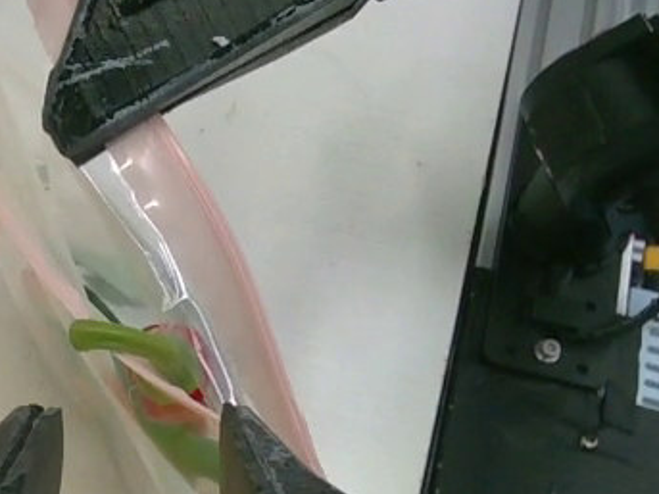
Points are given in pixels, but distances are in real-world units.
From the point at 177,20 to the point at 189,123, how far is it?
0.37 m

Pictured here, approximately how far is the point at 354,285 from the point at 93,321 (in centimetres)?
34.4

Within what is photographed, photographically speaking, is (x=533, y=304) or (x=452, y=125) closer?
(x=533, y=304)

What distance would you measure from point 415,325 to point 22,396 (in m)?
0.23

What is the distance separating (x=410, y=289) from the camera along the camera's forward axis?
51.9 cm

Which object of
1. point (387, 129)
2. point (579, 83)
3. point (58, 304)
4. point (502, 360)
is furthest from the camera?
point (387, 129)

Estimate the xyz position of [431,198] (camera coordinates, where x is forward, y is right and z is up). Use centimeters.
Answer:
(55.3, 6.0, 2.8)

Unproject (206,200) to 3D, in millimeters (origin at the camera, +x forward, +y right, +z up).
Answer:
(200, -30, 11)

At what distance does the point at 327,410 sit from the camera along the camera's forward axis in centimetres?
47.4

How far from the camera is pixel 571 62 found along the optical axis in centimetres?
43.5

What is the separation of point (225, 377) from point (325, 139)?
381mm

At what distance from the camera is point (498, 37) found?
2.050ft

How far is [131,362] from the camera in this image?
181 mm

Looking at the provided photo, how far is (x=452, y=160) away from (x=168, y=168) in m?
0.39

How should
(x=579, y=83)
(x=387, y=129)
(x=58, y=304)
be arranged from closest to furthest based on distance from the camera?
(x=58, y=304) < (x=579, y=83) < (x=387, y=129)

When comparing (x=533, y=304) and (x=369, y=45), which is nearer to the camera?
(x=533, y=304)

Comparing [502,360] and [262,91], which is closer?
[502,360]

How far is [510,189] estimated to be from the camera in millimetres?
554

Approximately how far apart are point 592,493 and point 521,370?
2.94 inches

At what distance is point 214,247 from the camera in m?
0.20

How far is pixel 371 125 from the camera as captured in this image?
0.57 metres

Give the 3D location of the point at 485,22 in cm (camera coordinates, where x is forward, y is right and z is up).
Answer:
(63.0, 10.3, 15.4)

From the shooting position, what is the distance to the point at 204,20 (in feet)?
0.63
